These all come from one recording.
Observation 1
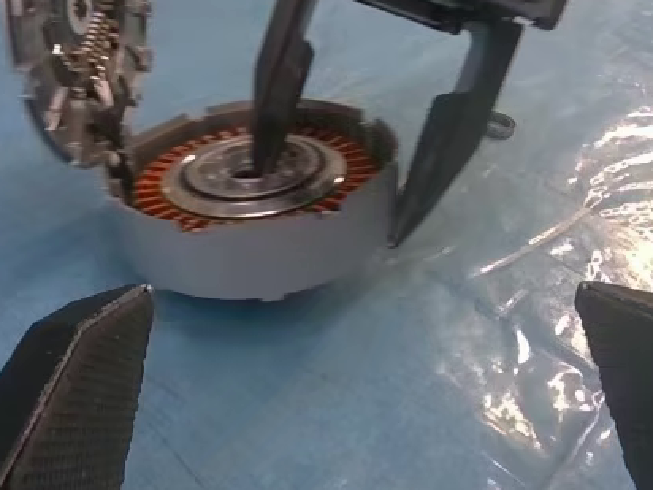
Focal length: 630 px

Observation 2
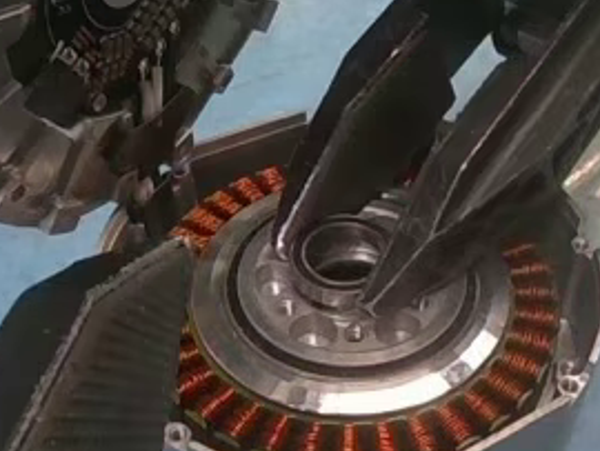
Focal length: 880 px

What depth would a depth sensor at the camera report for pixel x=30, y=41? approx. 5.2 in
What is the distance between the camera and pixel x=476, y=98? approx. 6.0 in
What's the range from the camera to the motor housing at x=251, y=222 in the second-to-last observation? approx. 6.8 in
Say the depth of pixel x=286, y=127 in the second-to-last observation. approx. 7.6 in
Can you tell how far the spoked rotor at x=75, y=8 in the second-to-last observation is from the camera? approx. 6.5 in
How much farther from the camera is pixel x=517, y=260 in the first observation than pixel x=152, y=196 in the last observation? 2.7 in
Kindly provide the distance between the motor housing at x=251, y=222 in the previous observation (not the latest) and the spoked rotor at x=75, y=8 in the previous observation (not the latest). approx. 3.0 in
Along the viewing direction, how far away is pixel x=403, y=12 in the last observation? approx. 6.7 in
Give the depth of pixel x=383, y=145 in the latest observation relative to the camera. approx. 6.7 in
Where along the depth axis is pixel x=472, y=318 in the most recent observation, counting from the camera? approx. 6.1 in
